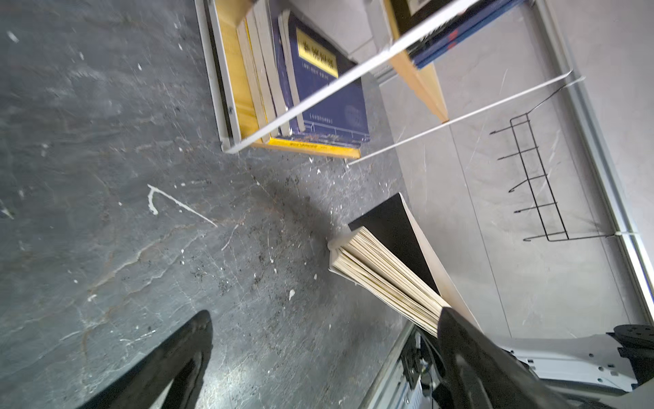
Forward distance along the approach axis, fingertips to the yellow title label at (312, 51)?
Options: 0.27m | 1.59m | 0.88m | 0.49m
0.27m
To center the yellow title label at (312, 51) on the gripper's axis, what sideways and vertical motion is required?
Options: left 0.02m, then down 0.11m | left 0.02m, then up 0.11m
left 0.02m, then up 0.11m
